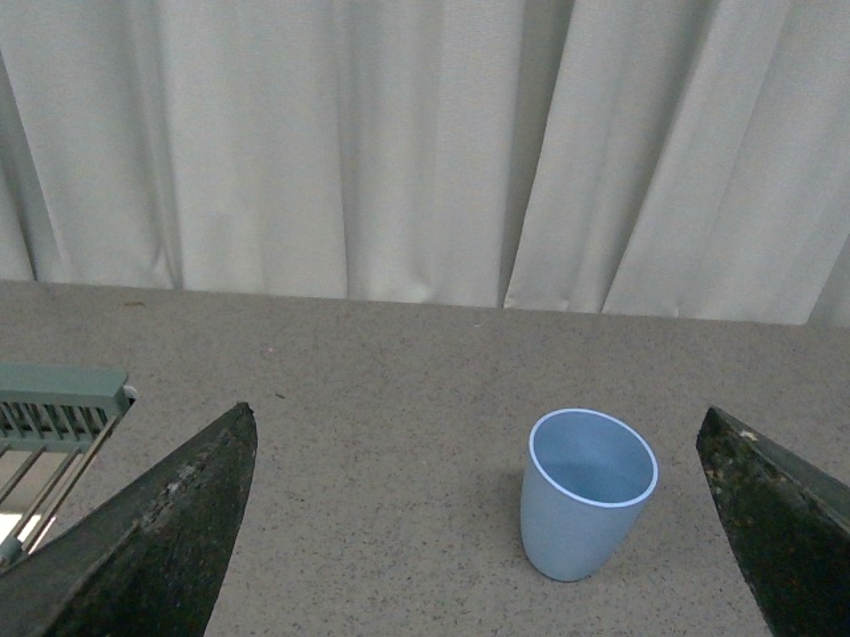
A grasp on the blue cup requires a jaw opening of about 7.4 cm.
The real-world length of the blue cup comes to approximately 11.2 cm.
The pale green rack and the blue cup differ in depth, and the closer of them is the blue cup.
